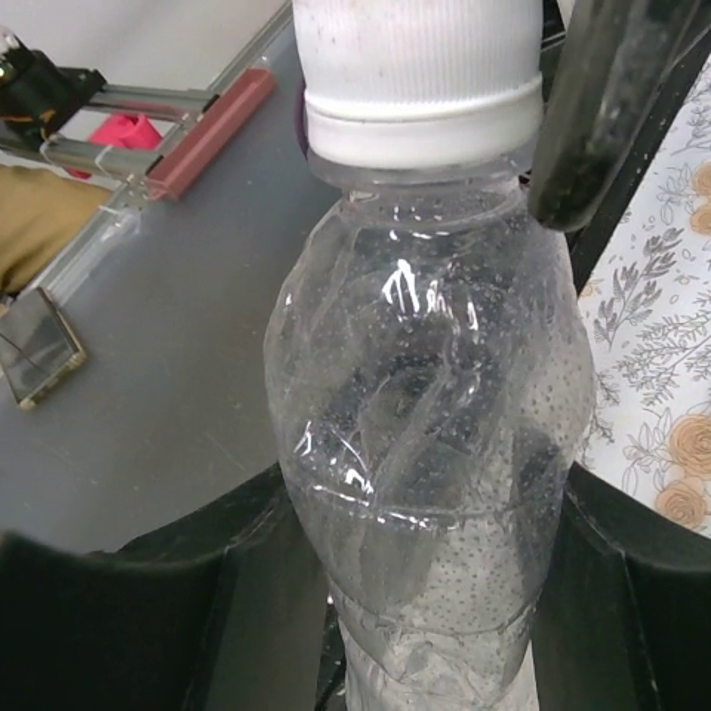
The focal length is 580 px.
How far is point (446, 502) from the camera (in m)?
0.079
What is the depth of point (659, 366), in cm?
37.5
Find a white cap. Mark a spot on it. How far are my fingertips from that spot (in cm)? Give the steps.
Where the fingertips would meet: at (430, 437), depth ≈ 14.9 cm
White cap: at (416, 82), depth ≈ 6.1 cm
Ahead = object depth − fingertip depth = 6.1 − 14.9 = -8.8 cm
Right of the fingertips ≈ -0.1 cm
Down from the fingertips ≈ -4.9 cm
Straight-line distance = √(ahead² + right² + down²) = √((-8.8)² + (-0.1)² + (-4.9)²) = 10.1 cm
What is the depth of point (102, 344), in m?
0.574
